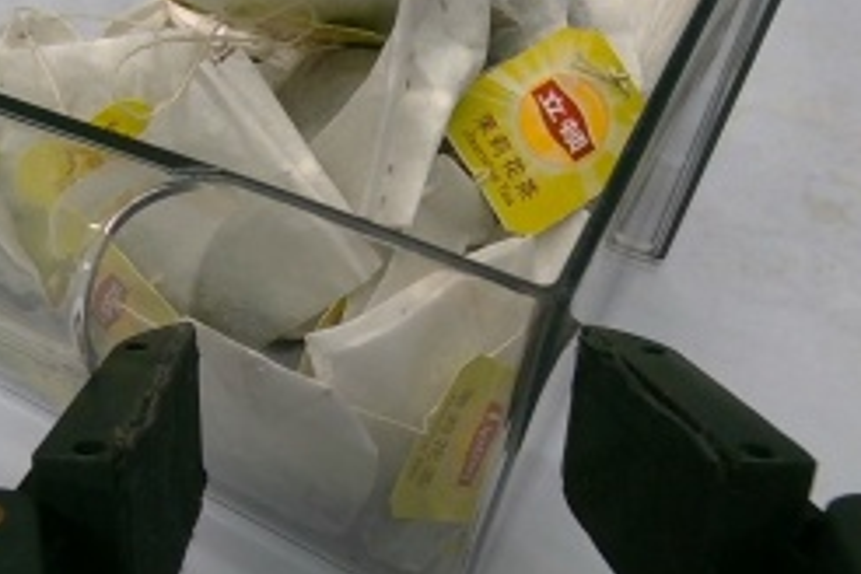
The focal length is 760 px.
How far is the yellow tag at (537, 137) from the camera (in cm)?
13.2
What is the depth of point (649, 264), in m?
0.200
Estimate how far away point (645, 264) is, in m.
0.200
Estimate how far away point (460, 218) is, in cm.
13.0
